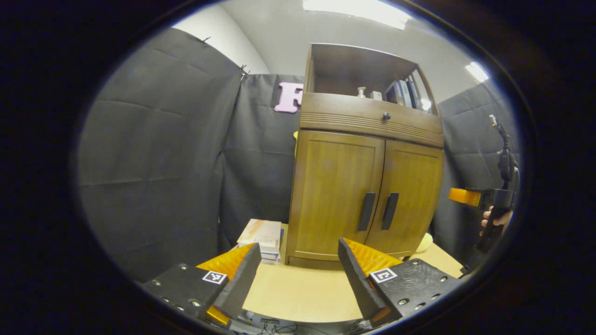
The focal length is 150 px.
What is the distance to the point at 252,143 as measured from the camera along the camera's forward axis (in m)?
1.040

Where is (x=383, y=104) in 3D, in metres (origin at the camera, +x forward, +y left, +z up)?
(0.434, -0.312, 0.272)

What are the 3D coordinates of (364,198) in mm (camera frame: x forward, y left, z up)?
(465, -223, -115)

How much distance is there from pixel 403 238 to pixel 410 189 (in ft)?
0.810

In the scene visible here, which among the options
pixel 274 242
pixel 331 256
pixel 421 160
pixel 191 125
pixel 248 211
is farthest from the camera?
pixel 248 211

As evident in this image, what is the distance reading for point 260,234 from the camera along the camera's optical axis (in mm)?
628

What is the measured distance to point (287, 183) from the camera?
3.421ft

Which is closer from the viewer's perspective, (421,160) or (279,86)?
(421,160)

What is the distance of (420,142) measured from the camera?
0.412 m

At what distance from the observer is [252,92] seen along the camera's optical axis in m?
1.045

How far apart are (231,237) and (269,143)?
0.947 metres

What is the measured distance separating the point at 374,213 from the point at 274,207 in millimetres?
752

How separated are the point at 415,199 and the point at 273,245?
24.18 inches

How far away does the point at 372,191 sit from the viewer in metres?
0.459

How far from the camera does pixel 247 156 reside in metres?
1.037

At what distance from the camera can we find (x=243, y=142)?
103.4 cm

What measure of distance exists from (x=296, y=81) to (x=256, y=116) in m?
0.491

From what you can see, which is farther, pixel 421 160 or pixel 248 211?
pixel 248 211

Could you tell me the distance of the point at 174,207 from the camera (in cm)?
60.3

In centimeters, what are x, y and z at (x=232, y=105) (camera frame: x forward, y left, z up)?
(101.3, 54.4, 58.9)

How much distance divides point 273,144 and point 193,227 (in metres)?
0.869

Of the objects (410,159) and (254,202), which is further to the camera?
(254,202)

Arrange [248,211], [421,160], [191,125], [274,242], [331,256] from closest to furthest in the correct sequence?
[421,160] → [331,256] → [274,242] → [191,125] → [248,211]
